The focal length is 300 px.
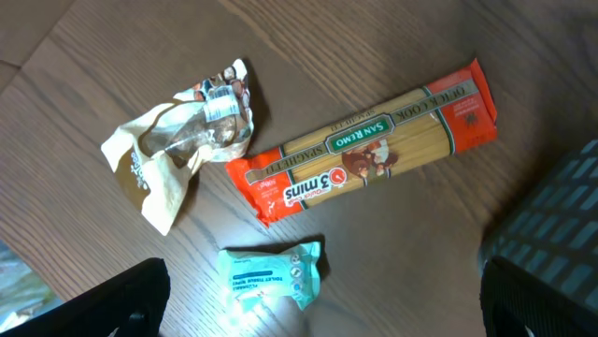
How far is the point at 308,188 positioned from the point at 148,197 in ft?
0.635

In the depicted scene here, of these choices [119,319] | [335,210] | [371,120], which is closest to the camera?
[119,319]

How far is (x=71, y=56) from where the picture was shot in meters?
0.420

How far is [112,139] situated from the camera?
0.401 m

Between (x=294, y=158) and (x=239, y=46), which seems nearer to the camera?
(x=294, y=158)

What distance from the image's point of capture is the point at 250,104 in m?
0.393

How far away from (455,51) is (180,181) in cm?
37.1

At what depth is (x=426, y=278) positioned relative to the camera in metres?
0.369

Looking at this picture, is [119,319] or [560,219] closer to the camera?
[119,319]

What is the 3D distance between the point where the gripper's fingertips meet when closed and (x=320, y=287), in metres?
0.310

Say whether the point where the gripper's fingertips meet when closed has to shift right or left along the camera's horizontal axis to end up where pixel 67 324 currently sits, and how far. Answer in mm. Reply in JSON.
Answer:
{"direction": "left", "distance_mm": 42}

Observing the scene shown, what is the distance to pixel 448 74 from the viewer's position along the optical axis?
0.369 metres

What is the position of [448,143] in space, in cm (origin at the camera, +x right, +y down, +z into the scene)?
(16.6, -2.8, 33.9)

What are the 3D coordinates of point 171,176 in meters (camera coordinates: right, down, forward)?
(-0.152, 0.009, 0.355)

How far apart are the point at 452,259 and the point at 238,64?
35.9cm

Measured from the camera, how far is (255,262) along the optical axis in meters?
0.355

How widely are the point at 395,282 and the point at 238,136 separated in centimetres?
26.0

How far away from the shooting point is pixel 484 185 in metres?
0.364

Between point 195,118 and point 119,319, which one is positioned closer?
point 119,319

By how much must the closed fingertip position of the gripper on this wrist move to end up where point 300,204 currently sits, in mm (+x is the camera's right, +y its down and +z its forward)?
(0, 7, 257)

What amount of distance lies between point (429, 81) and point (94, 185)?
0.462 metres

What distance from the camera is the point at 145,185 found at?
36.1 cm

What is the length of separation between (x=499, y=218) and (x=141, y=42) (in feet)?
1.684

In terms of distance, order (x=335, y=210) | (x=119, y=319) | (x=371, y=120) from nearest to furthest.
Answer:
(x=119, y=319), (x=371, y=120), (x=335, y=210)

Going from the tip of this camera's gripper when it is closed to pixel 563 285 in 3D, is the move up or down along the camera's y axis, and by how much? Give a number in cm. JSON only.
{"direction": "down", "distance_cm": 4.7}

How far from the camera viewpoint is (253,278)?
0.345m

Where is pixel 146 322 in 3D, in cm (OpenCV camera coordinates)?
(-3.7, 3.7, 7.2)
